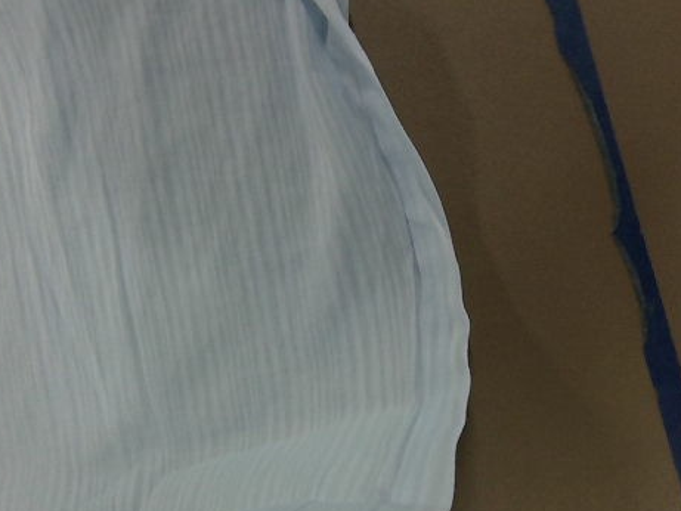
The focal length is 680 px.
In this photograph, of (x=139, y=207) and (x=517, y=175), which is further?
(x=139, y=207)

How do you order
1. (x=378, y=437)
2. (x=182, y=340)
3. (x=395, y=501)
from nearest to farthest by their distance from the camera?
(x=395, y=501) < (x=378, y=437) < (x=182, y=340)

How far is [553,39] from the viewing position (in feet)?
0.779

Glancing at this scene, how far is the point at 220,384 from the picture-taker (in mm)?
258

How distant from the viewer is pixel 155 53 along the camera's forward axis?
0.262 m

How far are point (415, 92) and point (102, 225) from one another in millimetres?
129

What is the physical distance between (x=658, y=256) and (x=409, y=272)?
82mm

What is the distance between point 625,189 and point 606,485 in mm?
101

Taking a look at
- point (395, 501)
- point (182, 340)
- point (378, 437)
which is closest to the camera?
point (395, 501)

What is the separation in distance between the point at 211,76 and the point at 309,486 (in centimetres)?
15.5

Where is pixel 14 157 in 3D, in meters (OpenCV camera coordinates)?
(-0.131, -0.039, 0.271)

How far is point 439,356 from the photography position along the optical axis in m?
0.241

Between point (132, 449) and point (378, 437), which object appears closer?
point (378, 437)

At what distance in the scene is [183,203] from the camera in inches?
10.23

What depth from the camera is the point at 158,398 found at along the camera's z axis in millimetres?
263

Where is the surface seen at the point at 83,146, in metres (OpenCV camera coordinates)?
(-0.100, -0.042, 0.265)

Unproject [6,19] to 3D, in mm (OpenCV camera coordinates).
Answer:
(-133, -94, 273)

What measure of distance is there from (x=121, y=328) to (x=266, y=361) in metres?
0.061

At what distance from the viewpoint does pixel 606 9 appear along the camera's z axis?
23.4 cm

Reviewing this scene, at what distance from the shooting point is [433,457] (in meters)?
0.225

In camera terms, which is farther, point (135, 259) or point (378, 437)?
point (135, 259)

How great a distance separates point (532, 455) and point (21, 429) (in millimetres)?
203

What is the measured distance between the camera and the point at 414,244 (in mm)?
243
